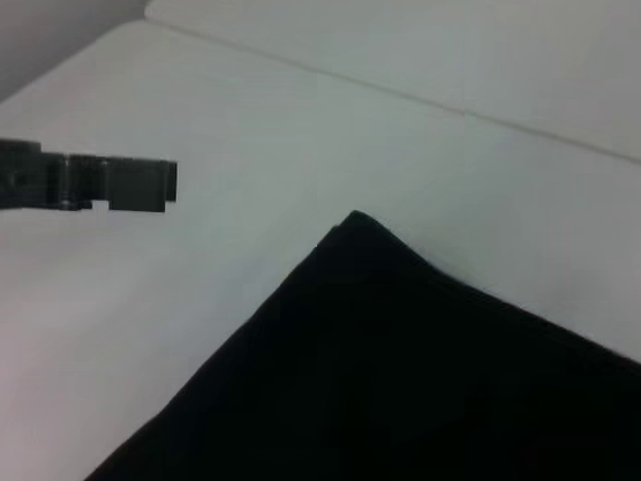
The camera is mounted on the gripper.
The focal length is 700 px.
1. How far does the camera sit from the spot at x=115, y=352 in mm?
362 millimetres.
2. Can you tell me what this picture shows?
A dark gripper part reaches in from the left over a white surface with a thin seam, and a black, fabric-like shape with a pointed corner fills the lower right.
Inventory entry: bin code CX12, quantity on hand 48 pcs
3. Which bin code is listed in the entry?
CX12
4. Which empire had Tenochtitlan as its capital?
The Aztec Empire
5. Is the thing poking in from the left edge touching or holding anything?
No, it doesn't appear to be holding anything.
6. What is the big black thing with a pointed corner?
It looks like a piece of black fabric, though it is too dark to make out much detail.
